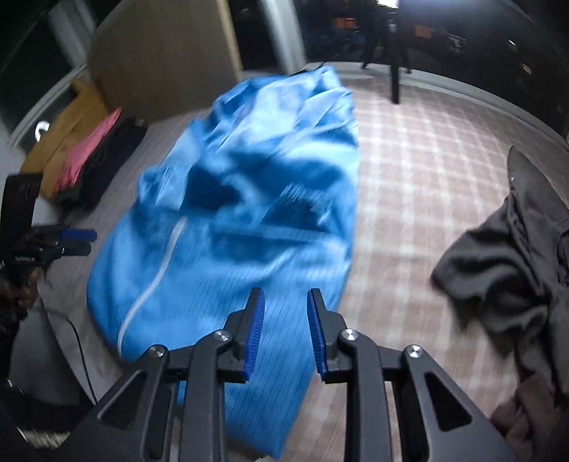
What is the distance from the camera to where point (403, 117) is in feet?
0.87

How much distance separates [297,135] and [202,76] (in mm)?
310

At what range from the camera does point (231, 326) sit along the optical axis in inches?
3.30

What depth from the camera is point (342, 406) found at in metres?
0.12

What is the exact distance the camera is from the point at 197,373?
0.181 feet

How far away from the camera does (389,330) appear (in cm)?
14.5

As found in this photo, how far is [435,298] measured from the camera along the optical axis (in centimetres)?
14.6

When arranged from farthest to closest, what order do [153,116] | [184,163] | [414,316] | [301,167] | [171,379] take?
[153,116], [184,163], [301,167], [414,316], [171,379]

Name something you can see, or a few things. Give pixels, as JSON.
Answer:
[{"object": "crumpled dark grey garment", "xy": [515, 256]}]

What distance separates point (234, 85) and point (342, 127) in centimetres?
27.1

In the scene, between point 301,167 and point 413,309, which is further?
point 301,167

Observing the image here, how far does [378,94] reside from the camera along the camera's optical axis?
0.31 meters

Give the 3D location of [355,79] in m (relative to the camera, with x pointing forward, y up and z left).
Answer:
(0.350, 0.333, -0.148)

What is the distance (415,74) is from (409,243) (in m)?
0.42

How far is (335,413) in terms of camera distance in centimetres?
12.3

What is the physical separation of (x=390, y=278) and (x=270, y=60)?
0.49 metres

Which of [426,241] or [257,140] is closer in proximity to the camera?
[426,241]

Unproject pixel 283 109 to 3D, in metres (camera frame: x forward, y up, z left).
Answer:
(0.265, 0.179, 0.001)
